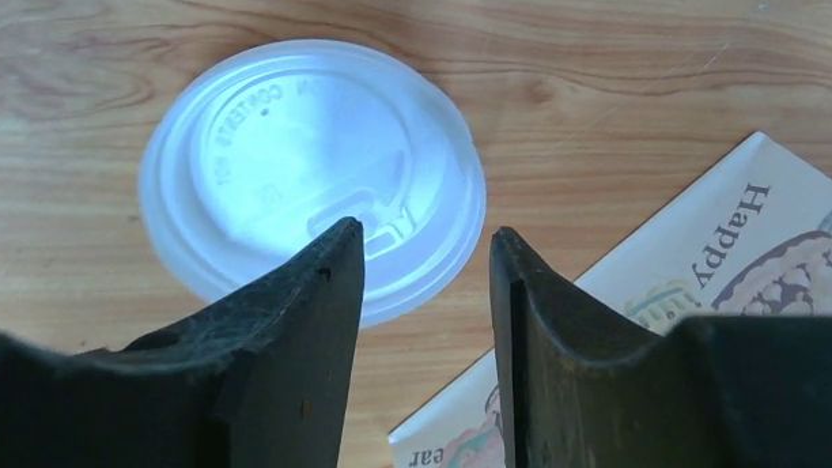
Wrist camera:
Query: Is the white lid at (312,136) still farther away than 0.6 inches along the line the tool tip is pointing?
Result: Yes
Query: To get my fingers lined up with the white lid, which way and how far do I move sideways?
Result: Left: 1.3 inches
